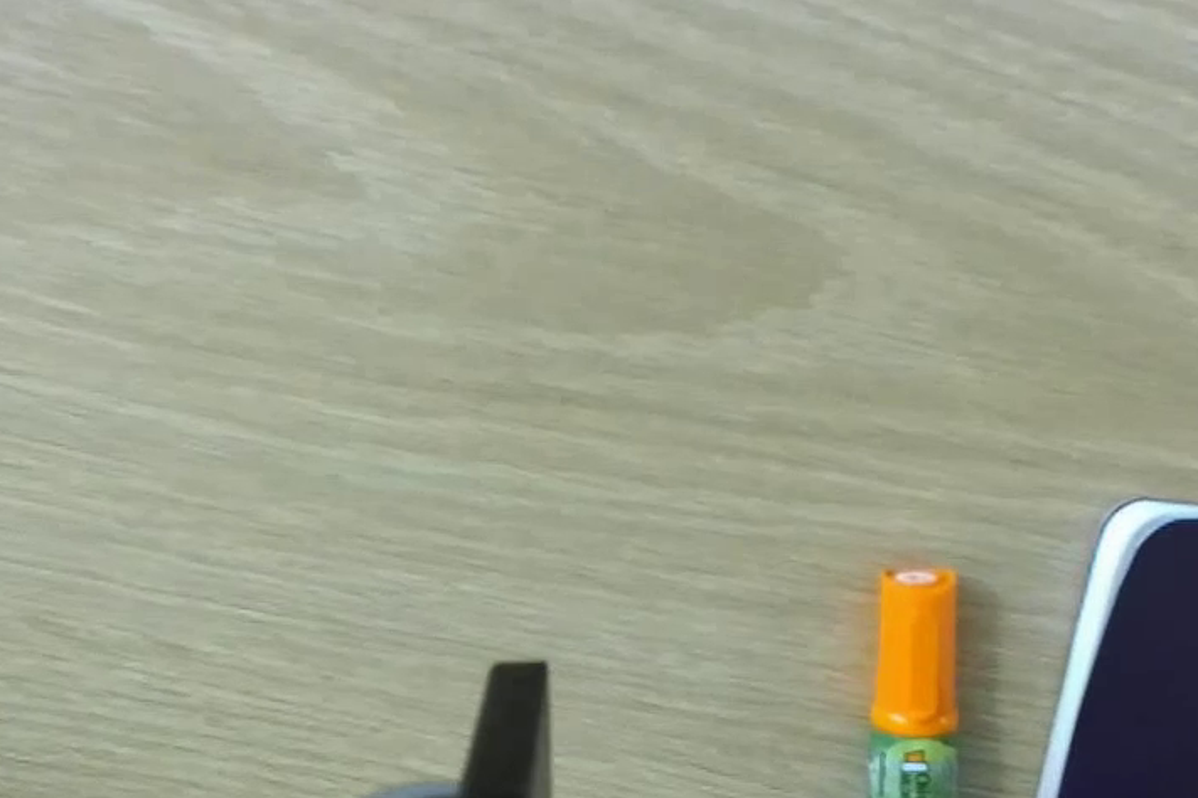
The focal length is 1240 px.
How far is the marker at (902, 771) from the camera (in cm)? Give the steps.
Actual size ≈ 1.9 cm
Endpoints: (867, 771), (955, 773)
Apparent size = √((955 − 867)² + (773 − 771)²) = 88 px
Depth = focal length × actual size ÷ apparent size = 1240 × 1.9 ÷ 88 = 26.8 cm
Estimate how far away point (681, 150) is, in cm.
25.6
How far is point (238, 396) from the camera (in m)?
0.264
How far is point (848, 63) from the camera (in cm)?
25.3
